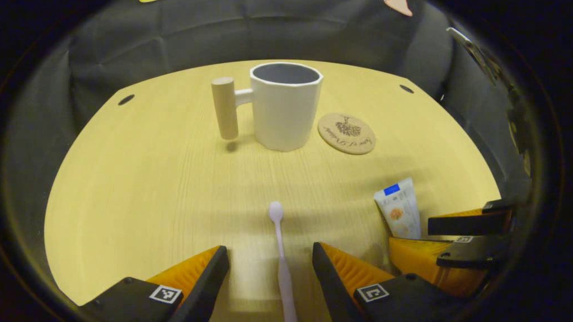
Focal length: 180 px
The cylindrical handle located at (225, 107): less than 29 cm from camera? yes
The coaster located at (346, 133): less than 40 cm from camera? yes
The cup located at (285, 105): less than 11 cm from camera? no
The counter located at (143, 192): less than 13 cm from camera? no
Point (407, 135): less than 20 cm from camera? no
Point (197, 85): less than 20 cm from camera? no
